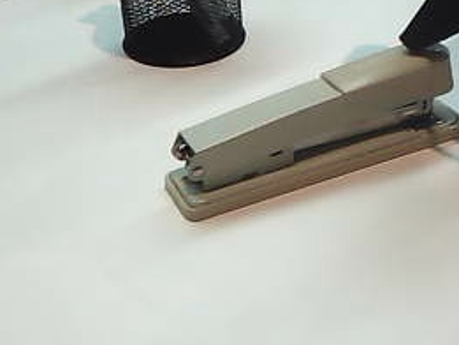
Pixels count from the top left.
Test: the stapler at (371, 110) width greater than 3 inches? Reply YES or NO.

NO

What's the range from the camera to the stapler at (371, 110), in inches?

Somewhere near 15.6 inches.

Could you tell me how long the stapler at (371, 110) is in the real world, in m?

It measures roughly 0.152 meters.

